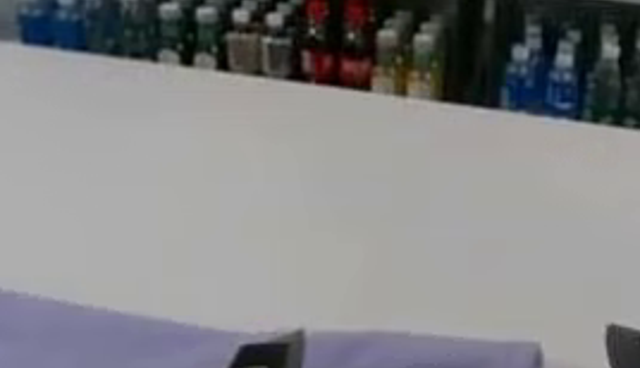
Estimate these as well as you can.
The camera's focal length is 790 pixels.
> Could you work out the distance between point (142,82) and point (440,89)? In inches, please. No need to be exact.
~36 in
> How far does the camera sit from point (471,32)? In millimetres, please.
~1376 mm
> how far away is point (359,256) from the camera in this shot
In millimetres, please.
~483 mm
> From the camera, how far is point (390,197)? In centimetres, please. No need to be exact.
~54 cm
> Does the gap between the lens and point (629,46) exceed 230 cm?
no
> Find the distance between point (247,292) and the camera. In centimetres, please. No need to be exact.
~46 cm
